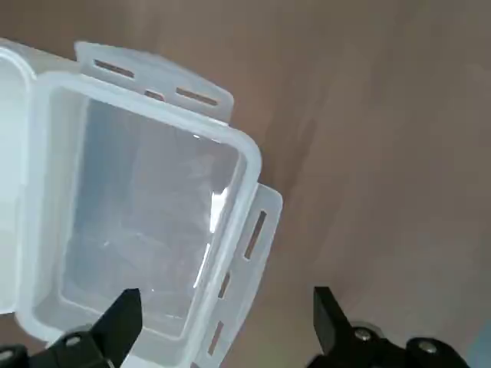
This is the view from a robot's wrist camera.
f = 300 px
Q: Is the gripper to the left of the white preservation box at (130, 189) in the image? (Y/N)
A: N
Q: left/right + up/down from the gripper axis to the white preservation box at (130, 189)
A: left by 12.0 centimeters, up by 3.0 centimeters
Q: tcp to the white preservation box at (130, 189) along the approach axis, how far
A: around 17.6 centimeters
